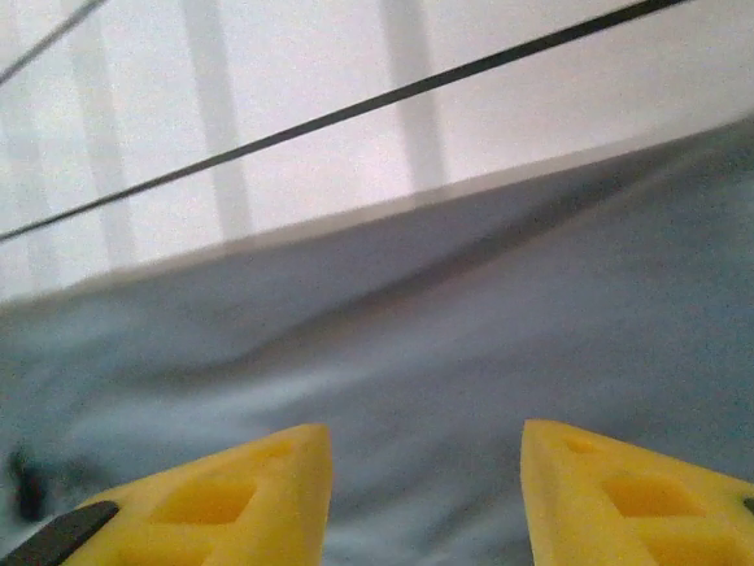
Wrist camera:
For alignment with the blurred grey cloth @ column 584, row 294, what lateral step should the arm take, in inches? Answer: right 1.8
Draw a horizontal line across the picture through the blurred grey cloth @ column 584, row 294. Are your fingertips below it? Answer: yes
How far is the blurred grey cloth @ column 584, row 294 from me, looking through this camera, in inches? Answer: 5.7
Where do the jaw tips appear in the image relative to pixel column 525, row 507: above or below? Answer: above
